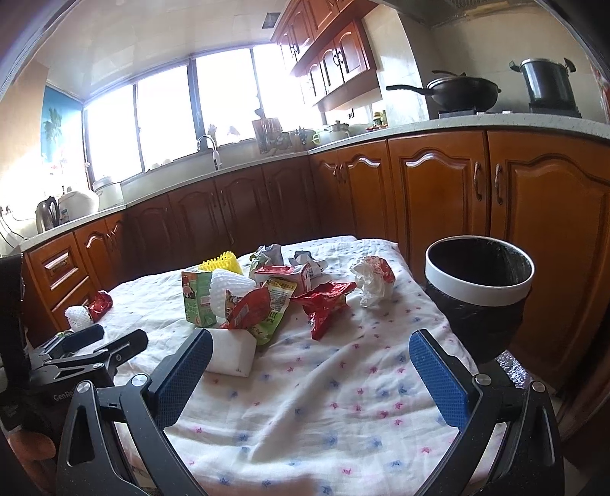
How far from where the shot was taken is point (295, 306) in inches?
13.65

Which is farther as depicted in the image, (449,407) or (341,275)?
(341,275)

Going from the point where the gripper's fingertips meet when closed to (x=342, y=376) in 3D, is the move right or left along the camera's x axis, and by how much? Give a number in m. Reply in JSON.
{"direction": "right", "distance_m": 0.031}

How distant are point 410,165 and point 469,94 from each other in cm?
39.6

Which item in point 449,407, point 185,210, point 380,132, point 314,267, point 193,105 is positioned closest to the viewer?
point 449,407

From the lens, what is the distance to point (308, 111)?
201.7cm

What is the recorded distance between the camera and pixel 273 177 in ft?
5.16

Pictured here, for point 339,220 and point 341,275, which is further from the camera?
point 339,220

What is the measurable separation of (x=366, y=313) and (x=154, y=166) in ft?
7.49

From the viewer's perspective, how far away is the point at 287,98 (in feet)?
6.46

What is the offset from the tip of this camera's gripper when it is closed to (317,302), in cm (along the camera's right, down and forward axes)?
(0.7, 1.0, 14.2)

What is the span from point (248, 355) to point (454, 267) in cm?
39.7

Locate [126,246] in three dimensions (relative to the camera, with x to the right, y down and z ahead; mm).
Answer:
(-1203, -100, 1195)

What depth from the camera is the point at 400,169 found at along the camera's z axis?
809mm

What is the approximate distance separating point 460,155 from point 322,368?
2.223 feet

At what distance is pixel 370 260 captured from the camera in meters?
0.30

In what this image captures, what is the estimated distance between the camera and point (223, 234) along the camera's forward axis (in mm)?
1574

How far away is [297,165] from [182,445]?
1687 millimetres

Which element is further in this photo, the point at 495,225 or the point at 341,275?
the point at 495,225

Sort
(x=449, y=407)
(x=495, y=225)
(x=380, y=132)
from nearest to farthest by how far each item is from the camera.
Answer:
(x=449, y=407) → (x=495, y=225) → (x=380, y=132)

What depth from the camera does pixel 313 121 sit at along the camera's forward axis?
2.08 metres

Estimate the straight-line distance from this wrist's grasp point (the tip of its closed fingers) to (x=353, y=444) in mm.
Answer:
113

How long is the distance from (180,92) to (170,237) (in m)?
1.54

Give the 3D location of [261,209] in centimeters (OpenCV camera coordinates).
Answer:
(-34.4, -36.9, 161.2)

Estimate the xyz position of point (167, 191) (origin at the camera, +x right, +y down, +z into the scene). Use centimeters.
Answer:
(-96.7, -47.7, 134.0)

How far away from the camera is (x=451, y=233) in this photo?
0.68 metres

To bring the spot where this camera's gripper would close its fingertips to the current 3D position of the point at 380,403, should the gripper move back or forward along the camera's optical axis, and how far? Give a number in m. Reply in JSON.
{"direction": "forward", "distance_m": 0.043}
